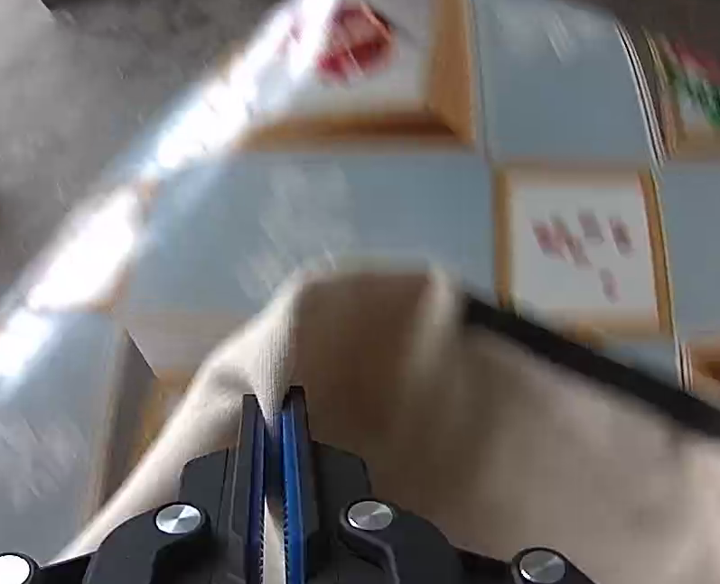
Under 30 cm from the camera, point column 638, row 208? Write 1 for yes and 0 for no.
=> 1
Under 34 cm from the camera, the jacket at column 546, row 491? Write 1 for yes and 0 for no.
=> 1
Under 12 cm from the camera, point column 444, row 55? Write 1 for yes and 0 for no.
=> 0
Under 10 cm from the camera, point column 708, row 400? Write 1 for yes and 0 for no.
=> 0
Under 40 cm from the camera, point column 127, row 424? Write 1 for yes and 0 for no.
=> 1
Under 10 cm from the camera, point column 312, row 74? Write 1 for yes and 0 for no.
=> 0
